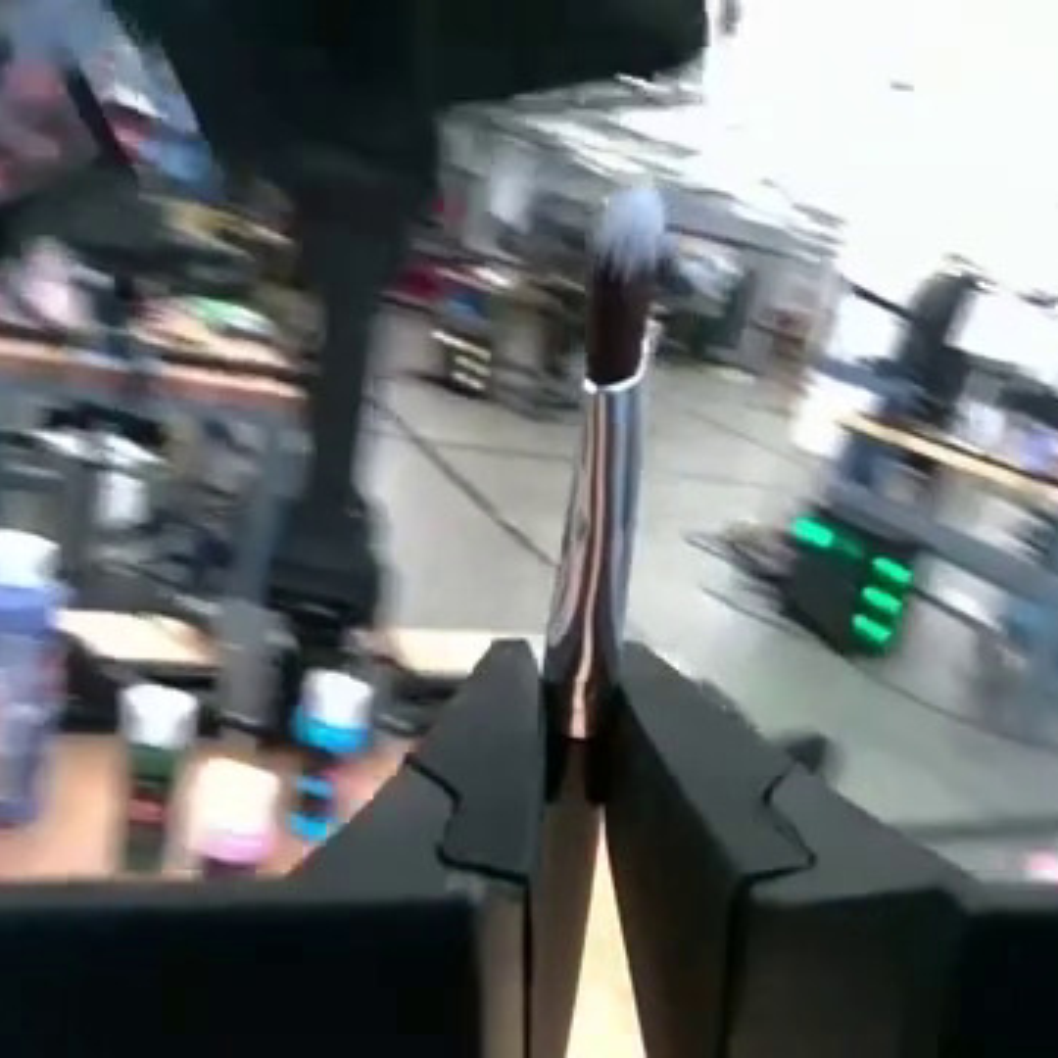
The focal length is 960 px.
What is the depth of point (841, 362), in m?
4.342
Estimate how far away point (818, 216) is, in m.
4.589
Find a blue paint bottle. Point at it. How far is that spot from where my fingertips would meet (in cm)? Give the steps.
Where the fingertips would meet: pixel (579, 684), depth ≈ 10.9 cm
Blue paint bottle: pixel (10, 589), depth ≈ 50.1 cm
Ahead = object depth − fingertip depth = 50.1 − 10.9 = 39.2 cm
Right of the fingertips ≈ -26.1 cm
Down from the fingertips ≈ 1.7 cm
Distance = √(ahead² + right² + down²) = √(39.2² + (-26.1)² + 1.7²) = 47.1 cm
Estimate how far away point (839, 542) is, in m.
3.751
